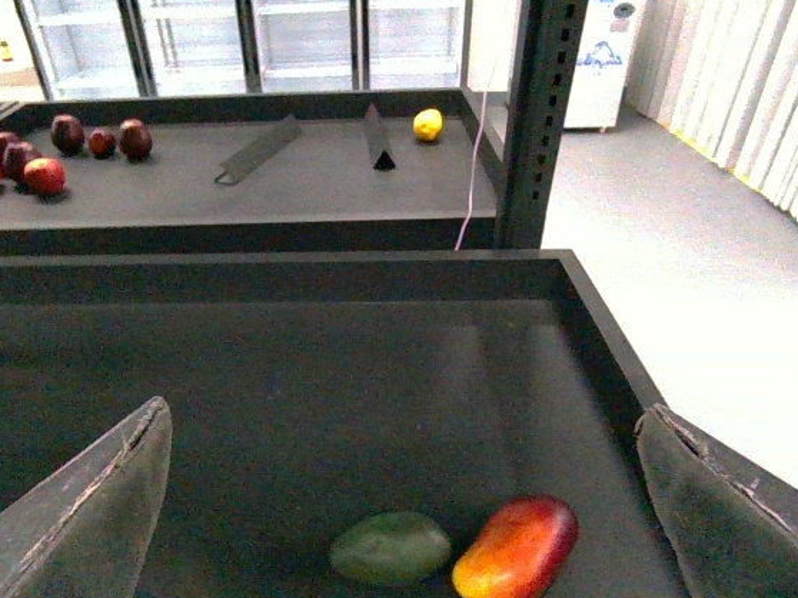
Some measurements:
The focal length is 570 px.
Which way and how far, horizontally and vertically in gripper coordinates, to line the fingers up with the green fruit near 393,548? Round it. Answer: To line the gripper up with the green fruit near 393,548 in its own frame, it should move 2 cm to the right and 34 cm down.
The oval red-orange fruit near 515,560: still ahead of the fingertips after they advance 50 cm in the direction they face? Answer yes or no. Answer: No
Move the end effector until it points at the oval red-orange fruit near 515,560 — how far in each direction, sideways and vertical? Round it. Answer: That's 12 cm to the right and 33 cm down.
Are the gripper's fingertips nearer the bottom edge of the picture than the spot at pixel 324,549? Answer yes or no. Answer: No.
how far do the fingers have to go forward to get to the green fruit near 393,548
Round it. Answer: It's 22 cm.
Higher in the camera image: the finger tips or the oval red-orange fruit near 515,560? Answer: In the camera image, the finger tips appear higher than the oval red-orange fruit near 515,560.
